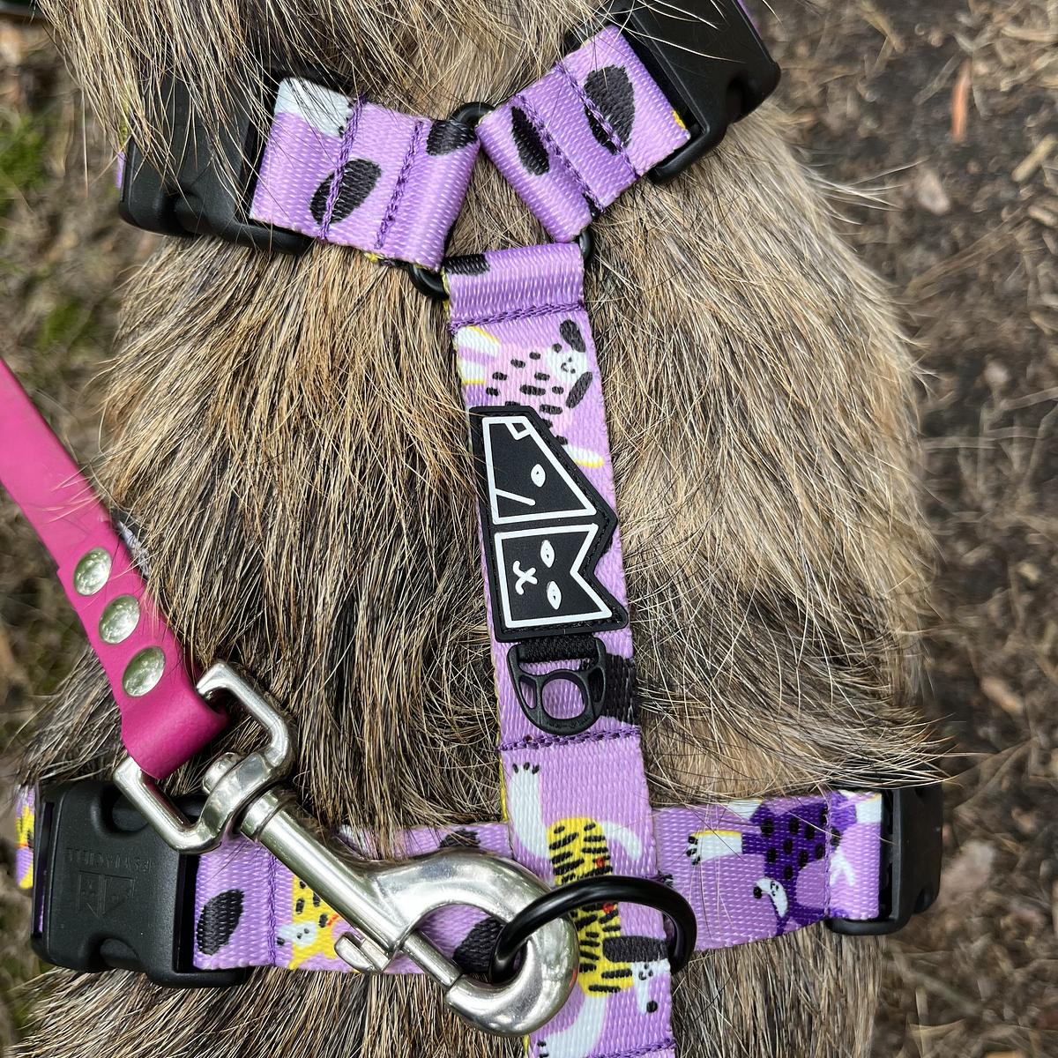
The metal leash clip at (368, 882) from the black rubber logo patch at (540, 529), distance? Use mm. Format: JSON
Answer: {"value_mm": 67}
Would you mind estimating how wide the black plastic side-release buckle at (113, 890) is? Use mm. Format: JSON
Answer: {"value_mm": 41}
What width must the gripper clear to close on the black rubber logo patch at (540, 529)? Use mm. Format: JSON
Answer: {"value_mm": 23}
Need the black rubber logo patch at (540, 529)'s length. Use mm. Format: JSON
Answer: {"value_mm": 41}
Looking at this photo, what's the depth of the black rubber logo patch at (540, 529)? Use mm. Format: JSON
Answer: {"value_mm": 232}
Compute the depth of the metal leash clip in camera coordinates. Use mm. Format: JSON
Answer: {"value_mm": 226}
